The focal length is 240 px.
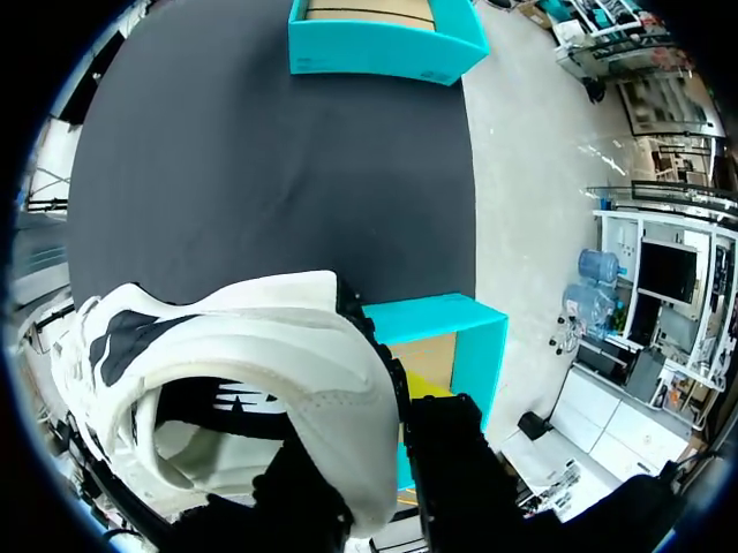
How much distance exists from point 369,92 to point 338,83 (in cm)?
5.7

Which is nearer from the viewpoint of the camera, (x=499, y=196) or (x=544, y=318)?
(x=499, y=196)

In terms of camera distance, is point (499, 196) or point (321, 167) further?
point (499, 196)

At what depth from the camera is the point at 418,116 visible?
350 millimetres

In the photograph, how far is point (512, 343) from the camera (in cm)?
161.1

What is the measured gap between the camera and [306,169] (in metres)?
0.324

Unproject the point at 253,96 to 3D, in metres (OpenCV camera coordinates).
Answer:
(-0.223, -0.311, 0.264)

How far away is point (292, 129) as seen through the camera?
0.989ft

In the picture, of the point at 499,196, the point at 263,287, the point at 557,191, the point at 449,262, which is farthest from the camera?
the point at 557,191

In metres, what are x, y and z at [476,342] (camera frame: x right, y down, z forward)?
(0.153, 0.102, 0.387)

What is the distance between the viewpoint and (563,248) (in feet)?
5.205

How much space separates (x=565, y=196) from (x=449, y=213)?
6.043 ft

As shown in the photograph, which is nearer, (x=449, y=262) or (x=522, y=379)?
(x=449, y=262)

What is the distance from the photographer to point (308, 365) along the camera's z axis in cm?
6.7

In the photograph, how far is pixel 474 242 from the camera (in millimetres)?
431

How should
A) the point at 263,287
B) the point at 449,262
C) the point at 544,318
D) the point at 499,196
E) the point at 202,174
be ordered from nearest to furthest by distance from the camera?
the point at 263,287
the point at 202,174
the point at 449,262
the point at 499,196
the point at 544,318

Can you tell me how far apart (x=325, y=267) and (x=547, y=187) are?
1.812m

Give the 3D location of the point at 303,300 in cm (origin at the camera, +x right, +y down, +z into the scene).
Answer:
(-3.9, 0.8, 10.8)

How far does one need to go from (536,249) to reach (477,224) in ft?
1.900

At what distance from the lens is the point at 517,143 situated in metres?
1.289

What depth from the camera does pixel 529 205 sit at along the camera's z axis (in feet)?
4.610

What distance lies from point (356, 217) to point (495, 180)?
4.222 feet

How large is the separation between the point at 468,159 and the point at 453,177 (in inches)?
2.15
